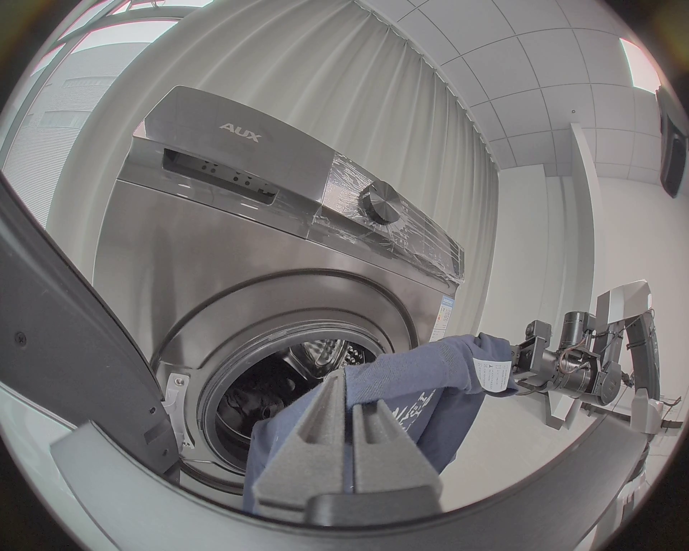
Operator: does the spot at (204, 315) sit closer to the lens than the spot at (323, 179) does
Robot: yes
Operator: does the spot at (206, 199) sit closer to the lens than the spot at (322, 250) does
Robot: yes
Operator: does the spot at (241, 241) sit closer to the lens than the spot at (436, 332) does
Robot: yes
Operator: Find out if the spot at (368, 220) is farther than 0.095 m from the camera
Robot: yes
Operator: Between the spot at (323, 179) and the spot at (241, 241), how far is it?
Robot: roughly 0.109 m
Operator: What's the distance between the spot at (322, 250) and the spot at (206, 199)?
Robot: roughly 0.128 m
